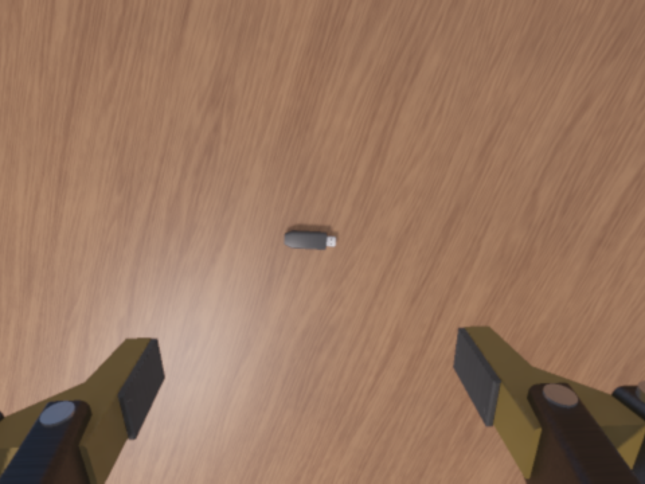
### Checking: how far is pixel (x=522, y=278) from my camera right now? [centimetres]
32.0

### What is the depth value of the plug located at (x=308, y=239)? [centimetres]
30.4

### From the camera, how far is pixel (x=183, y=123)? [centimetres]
28.7

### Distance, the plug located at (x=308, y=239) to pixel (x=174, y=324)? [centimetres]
14.3

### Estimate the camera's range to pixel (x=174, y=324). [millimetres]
337

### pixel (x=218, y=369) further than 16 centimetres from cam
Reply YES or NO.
YES.

